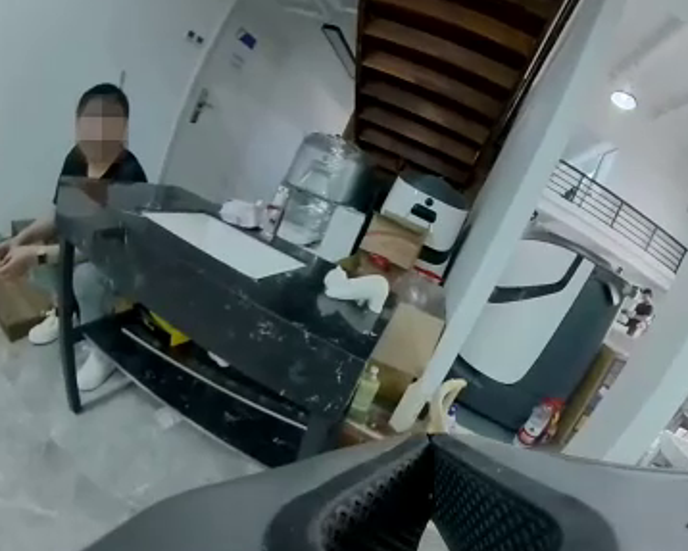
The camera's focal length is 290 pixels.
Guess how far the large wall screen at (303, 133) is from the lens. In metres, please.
Not in view

